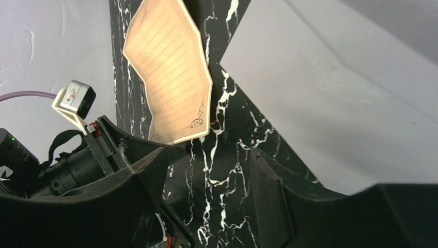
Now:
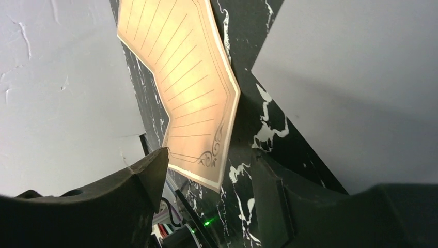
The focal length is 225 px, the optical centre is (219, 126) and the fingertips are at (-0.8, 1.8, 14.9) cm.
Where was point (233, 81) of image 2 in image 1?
[209, 77]
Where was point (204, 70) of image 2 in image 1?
[191, 73]
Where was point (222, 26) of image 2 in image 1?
[206, 42]
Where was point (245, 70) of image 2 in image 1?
[216, 64]
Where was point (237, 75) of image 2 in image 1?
[211, 70]
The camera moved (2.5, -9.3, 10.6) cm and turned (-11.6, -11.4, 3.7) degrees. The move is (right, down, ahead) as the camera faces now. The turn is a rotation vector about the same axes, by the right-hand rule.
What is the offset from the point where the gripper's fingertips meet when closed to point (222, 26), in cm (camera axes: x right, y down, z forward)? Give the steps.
Match in image 1: (206, 42)
Lens distortion: small
Corrected for the turn = (206, 42) rotated by (11.6, 11.4, -3.7) degrees = (244, -16)
Parallax in y = -16 - 26 = -42 px
Pixels from centre = -16 - 126 = -142 px
Depth = (focal length × move down - pixels from centre × move ahead) / parallax = (225 × (-9.3) - (-142) × 10.6) / (-42) = (-2092.5 - (-1505.2)) / (-42) = -587.3 / (-42) = 14.0 cm
Right of the camera = (x - centre x) × depth / focal length = (222 - 219) × 14.0 / 225 = 0.2 cm
Down from the camera = (y - centre y) × depth / focal length = (26 - 126) × 14.0 / 225 = -6.2 cm
Offset = (right, down, depth) - fingertips = (0.2, -6.2, 14.0) - (-0.8, 1.8, 14.9) = (1.0, -8.0, -0.9) cm
Between the fingers? no
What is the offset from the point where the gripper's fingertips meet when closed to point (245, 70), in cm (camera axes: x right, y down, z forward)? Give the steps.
Match in image 1: (216, 64)
Lens distortion: small
Corrected for the turn = (216, 64) rotated by (11.6, 11.4, -3.7) degrees = (257, 9)
Parallax in y = 9 - 70 = -61 px
Pixels from centre = 9 - 126 = -117 px
Depth = (focal length × move down - pixels from centre × move ahead) / parallax = (225 × (-9.3) - (-117) × 10.6) / (-61) = (-2092.5 - (-1240.2)) / (-61) = -852.3 / (-61) = 14.0 cm
Right of the camera = (x - centre x) × depth / focal length = (245 - 219) × 14.0 / 225 = 1.6 cm
Down from the camera = (y - centre y) × depth / focal length = (70 - 126) × 14.0 / 225 = -3.5 cm
Offset = (right, down, depth) - fingertips = (1.6, -3.5, 14.0) - (-0.8, 1.8, 14.9) = (2.4, -5.3, -0.9) cm
Between the fingers? no
